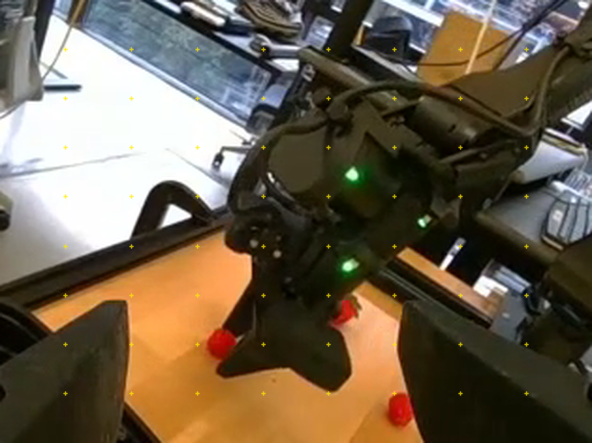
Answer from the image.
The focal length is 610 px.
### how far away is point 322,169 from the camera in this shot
39.8 centimeters

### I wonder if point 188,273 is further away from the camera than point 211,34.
no

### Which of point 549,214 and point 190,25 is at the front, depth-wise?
point 549,214

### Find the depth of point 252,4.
235.4 centimeters

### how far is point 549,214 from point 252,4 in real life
159.7 centimeters

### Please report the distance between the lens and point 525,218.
106.8 centimeters

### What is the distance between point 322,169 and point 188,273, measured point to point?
24.7 centimeters

